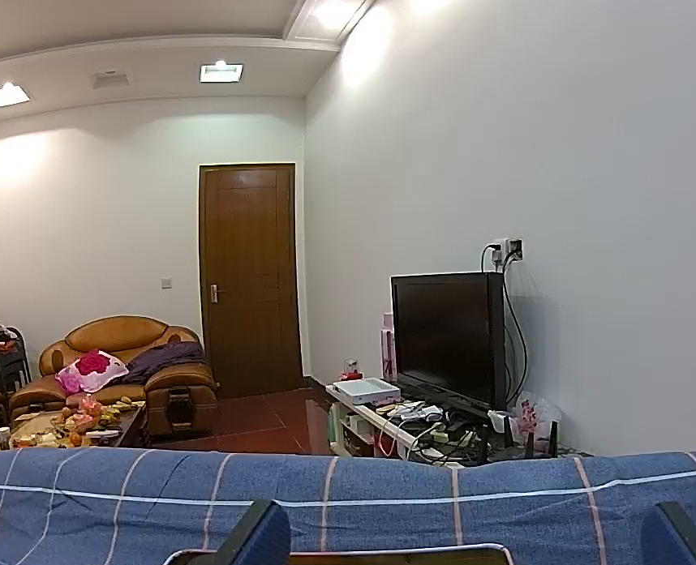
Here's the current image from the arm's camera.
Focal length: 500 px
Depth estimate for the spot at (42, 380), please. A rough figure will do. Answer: The camera sees the spot at (42, 380) at a depth of 3.3 meters.
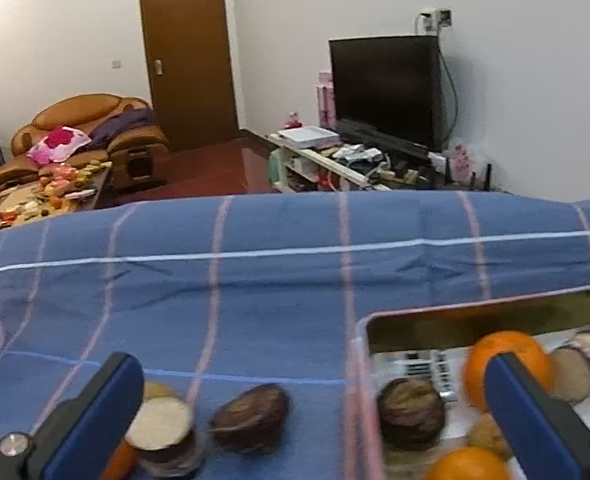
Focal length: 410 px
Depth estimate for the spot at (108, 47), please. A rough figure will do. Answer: The camera sees the spot at (108, 47) at a depth of 3.5 meters.
